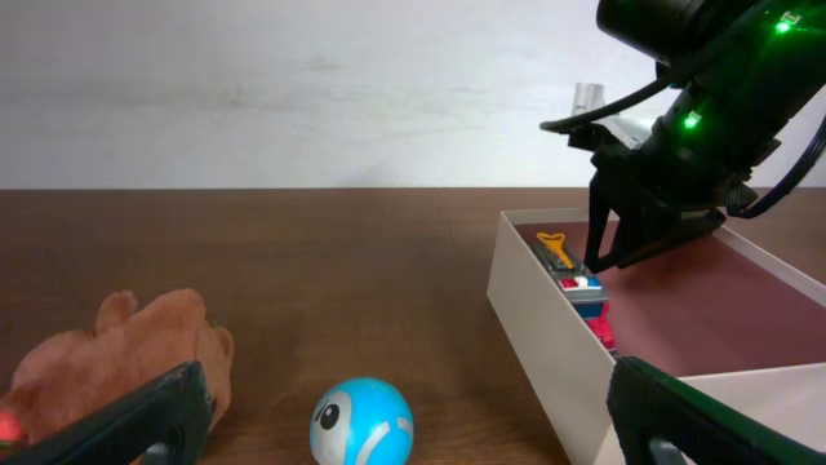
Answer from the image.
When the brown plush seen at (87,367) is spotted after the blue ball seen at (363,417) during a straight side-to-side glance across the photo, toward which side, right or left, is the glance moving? left
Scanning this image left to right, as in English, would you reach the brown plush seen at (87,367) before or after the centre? before
